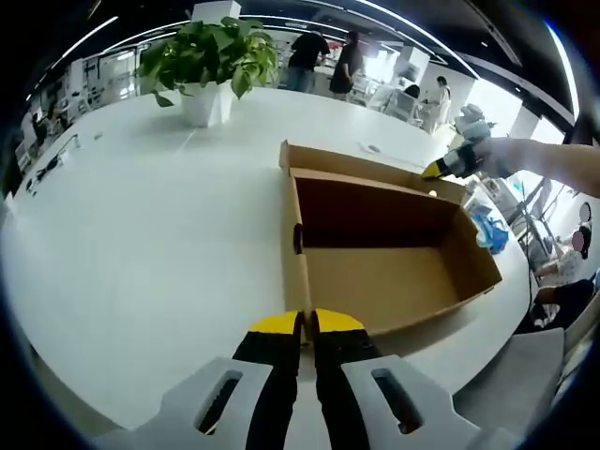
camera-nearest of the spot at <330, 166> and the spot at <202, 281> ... spot at <202, 281>
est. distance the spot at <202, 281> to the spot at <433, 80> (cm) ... 638.0
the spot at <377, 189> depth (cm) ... 21.7
